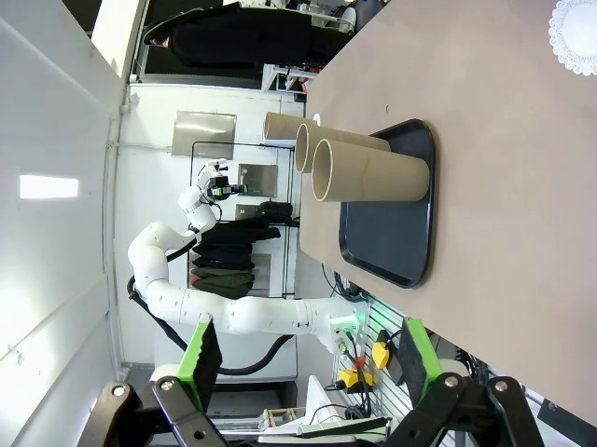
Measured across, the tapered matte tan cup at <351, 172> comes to 73 mm.
